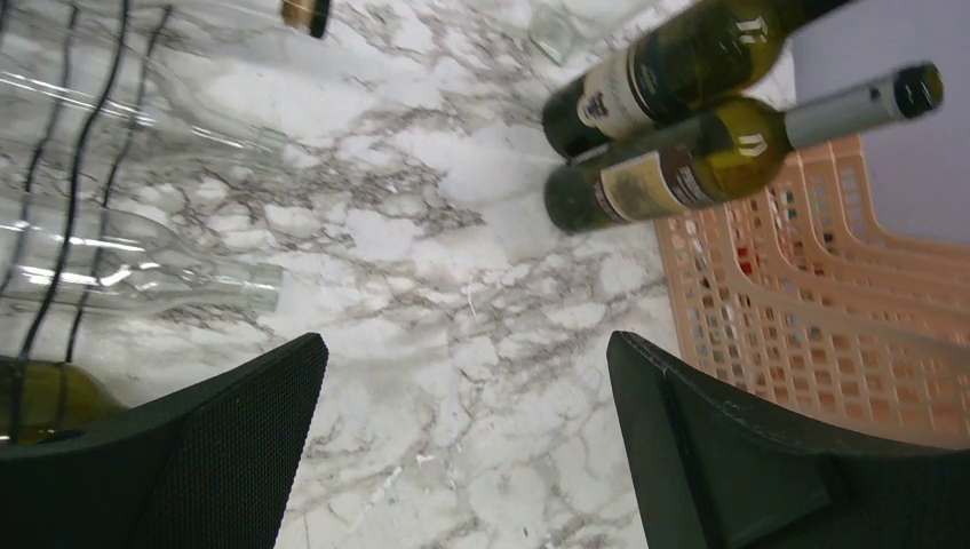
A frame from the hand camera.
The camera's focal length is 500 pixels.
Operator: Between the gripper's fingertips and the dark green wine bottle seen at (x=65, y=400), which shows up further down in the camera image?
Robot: The dark green wine bottle seen at (x=65, y=400)
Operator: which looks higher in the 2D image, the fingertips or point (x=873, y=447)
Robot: The fingertips
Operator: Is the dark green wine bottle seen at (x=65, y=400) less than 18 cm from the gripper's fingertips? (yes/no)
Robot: No
